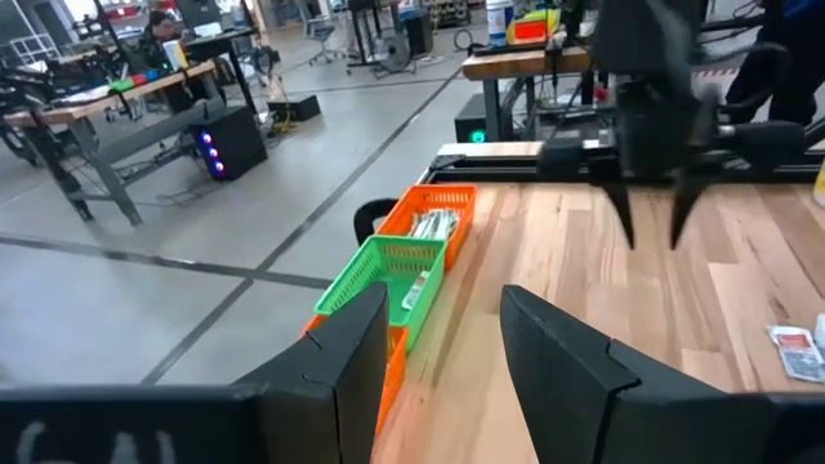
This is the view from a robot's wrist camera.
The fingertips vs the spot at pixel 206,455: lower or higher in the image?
higher
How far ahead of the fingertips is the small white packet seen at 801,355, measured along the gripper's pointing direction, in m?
approx. 0.218 m
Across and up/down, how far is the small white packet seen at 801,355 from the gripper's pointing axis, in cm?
right: 33.7 cm, down: 17.3 cm
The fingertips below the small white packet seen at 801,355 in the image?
no
